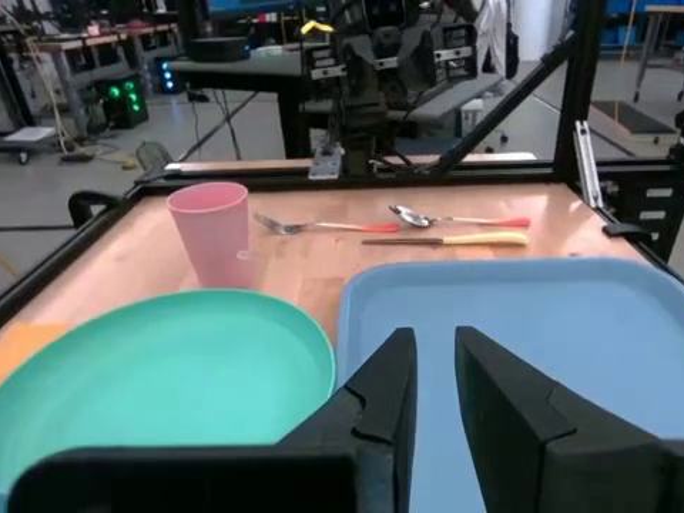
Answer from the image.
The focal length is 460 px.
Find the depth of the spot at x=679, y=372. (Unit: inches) 14.1
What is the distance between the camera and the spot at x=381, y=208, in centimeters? 70.4
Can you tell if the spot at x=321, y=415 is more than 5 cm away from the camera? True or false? true
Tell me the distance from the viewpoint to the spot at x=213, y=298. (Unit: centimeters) 45.8
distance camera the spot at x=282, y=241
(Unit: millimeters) 636
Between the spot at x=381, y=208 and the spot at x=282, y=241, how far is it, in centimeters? 16.4
